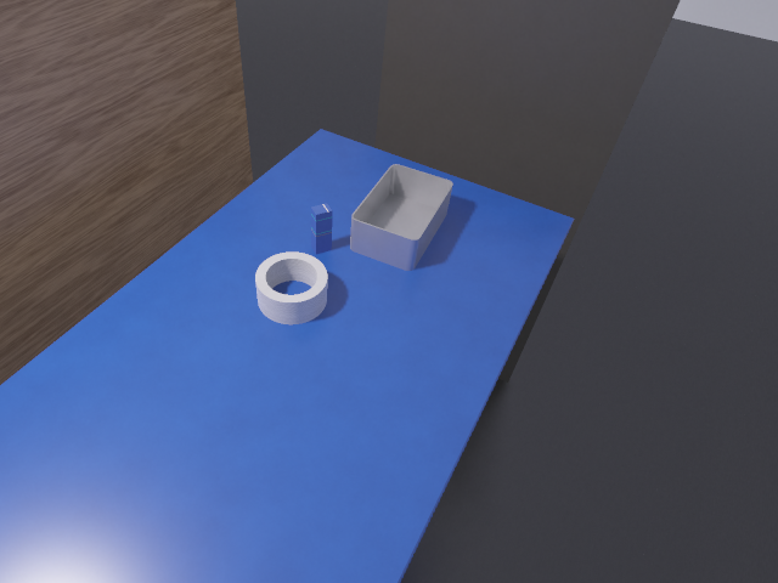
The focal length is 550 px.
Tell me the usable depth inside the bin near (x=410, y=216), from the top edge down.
6.4 cm

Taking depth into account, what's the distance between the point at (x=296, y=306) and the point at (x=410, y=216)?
32.1 cm

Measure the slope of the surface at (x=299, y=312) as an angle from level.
90 deg

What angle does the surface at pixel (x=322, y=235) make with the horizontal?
90 deg

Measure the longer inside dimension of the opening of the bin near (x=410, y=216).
17.5 cm

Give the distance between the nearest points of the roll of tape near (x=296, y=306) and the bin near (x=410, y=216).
9.2 cm

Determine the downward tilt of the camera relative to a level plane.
46 deg

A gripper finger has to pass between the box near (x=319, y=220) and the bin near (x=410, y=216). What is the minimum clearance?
3.2 cm

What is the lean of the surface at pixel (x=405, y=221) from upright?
90 deg

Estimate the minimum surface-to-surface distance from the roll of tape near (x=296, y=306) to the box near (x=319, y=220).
5.2 cm

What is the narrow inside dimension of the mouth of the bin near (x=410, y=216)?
11.2 cm

